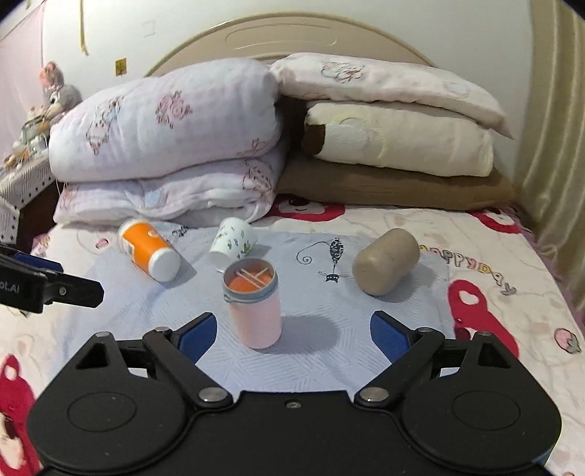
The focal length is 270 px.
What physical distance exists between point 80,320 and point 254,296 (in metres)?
0.34

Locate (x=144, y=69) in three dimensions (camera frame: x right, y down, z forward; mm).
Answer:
(-654, -806, 856)

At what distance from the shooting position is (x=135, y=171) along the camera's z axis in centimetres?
51.1

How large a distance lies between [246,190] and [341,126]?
0.782 feet

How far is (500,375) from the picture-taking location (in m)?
0.05

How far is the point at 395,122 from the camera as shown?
510mm

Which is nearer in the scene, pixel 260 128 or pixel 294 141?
pixel 260 128

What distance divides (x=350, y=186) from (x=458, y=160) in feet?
0.90

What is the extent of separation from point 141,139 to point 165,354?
53.5cm

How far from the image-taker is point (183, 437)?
4.2 cm

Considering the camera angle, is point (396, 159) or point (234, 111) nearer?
point (234, 111)

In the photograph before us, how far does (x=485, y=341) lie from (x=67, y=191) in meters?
0.85

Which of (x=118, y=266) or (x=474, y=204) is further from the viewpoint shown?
(x=474, y=204)

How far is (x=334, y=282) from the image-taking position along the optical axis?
427 millimetres

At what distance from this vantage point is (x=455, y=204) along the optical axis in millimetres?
595

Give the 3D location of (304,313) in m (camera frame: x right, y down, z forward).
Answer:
(0.014, 0.084, 0.381)

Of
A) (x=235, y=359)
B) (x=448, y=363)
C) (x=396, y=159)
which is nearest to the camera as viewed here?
(x=448, y=363)

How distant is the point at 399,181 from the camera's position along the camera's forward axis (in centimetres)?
59.3

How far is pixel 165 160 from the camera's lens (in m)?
0.50

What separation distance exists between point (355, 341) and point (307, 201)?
1.363ft

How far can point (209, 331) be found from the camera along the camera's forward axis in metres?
0.12

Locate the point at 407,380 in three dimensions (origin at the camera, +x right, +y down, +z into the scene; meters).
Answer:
(0.030, 0.033, 0.062)

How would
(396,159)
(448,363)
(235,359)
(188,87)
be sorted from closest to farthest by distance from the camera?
(448,363) → (235,359) → (188,87) → (396,159)
